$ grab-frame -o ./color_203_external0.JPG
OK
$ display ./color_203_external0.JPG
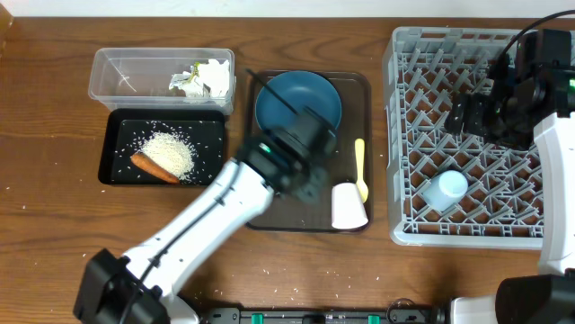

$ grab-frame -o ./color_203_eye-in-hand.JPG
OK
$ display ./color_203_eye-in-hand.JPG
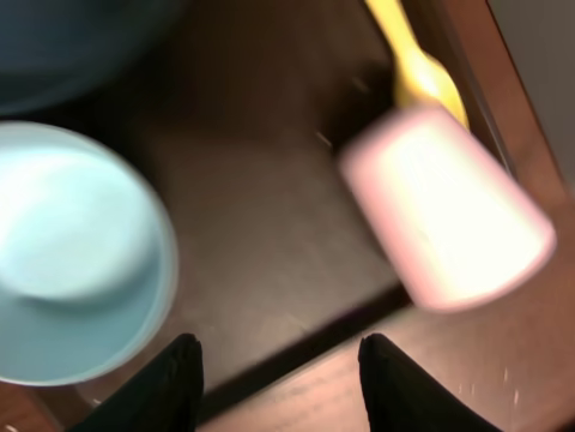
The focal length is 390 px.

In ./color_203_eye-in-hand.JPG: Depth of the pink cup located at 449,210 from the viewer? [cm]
About 17.4 centimeters.

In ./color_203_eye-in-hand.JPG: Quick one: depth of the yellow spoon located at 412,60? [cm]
About 21.2 centimeters.

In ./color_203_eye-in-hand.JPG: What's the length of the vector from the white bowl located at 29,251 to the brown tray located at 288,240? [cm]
About 14.0 centimeters.

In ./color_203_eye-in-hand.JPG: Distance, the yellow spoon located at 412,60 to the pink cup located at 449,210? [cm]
About 9.0 centimeters.

